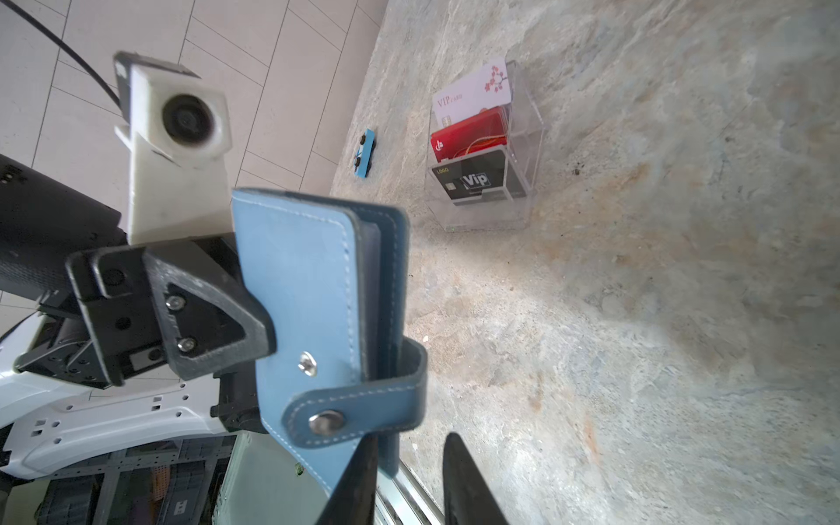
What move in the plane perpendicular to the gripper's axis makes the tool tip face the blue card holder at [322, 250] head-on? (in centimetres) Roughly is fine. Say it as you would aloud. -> Left two centimetres / up six centimetres.
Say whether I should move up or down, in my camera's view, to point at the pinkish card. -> Up.
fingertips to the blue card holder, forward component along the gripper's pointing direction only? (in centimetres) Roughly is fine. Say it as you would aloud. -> Two centimetres.
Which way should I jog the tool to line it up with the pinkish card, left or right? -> Right.
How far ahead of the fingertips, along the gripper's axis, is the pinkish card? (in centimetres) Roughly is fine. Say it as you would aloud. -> Twenty-six centimetres.
